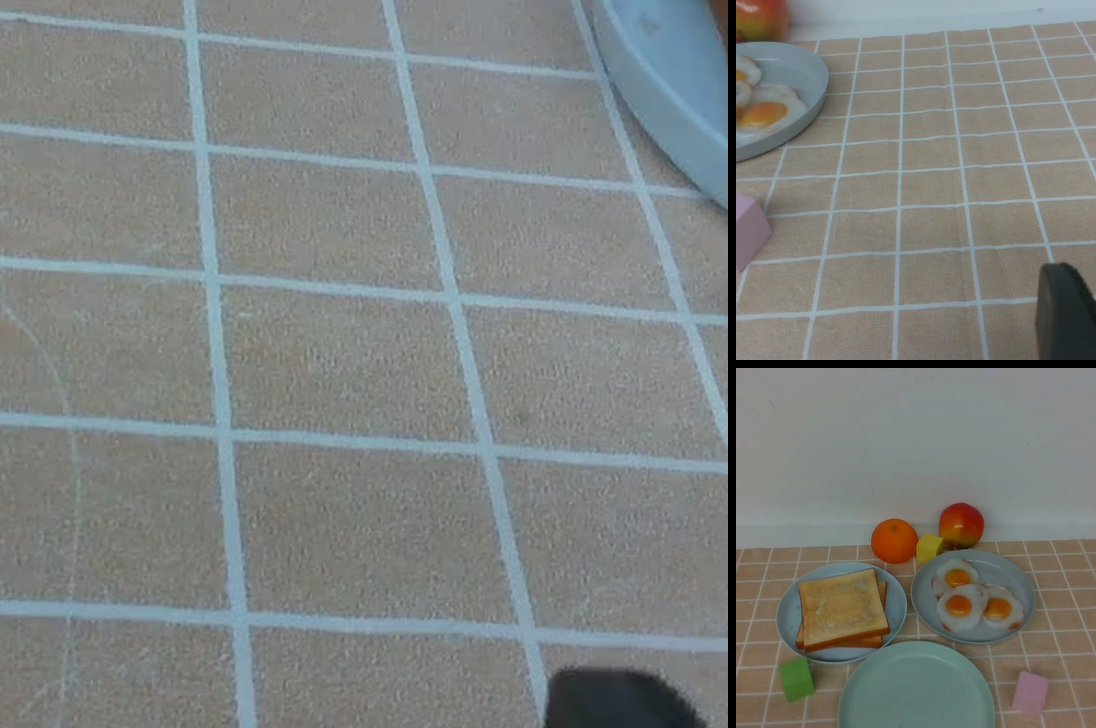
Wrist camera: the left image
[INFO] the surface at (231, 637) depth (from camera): 0.249 m
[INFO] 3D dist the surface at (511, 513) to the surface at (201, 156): 0.100 m
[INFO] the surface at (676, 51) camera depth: 0.393 m
